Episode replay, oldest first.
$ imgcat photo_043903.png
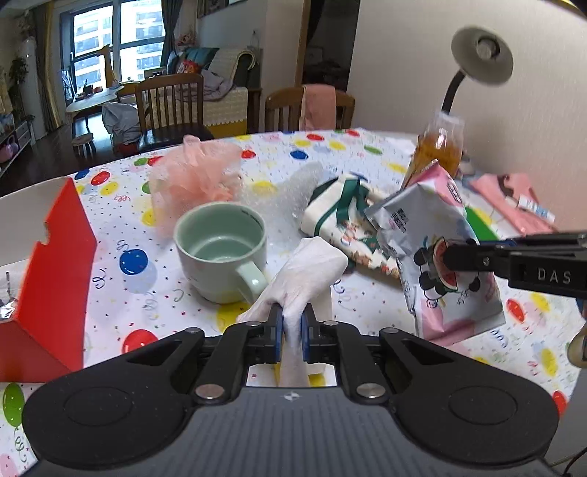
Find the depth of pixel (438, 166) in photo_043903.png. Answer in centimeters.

19.3

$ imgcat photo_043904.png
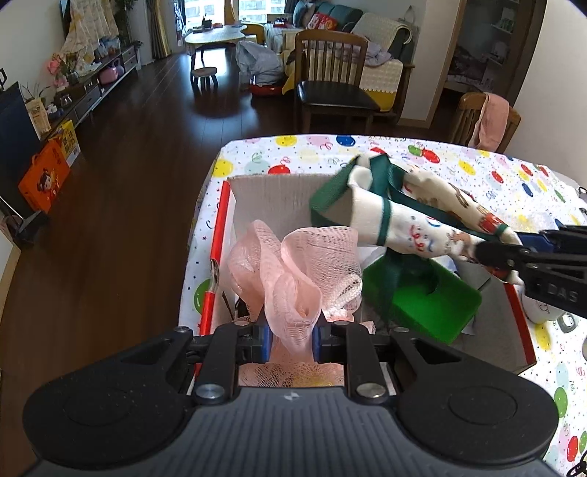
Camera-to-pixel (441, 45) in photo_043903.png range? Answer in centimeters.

63.5

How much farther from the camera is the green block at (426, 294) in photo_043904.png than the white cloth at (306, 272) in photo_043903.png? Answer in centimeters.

7.2

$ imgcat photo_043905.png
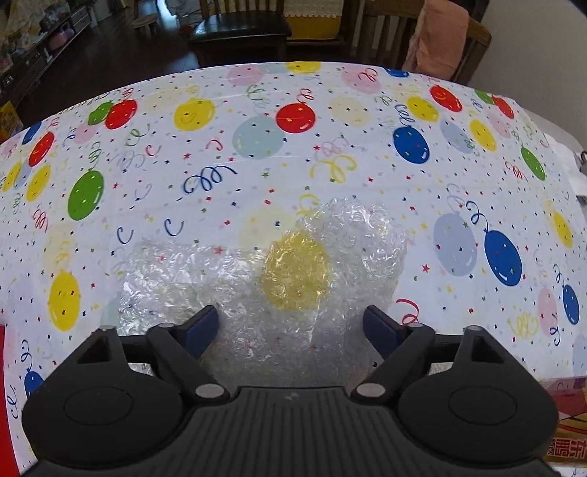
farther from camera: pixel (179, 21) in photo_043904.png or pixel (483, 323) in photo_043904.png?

pixel (179, 21) in photo_043904.png

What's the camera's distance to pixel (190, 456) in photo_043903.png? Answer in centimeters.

3.9

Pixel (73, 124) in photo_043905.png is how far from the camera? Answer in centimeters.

22.7

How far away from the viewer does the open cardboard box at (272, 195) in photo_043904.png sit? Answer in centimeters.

27.6

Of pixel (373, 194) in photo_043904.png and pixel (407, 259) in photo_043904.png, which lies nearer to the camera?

pixel (373, 194) in photo_043904.png

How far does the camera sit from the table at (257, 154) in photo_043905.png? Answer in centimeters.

20.6

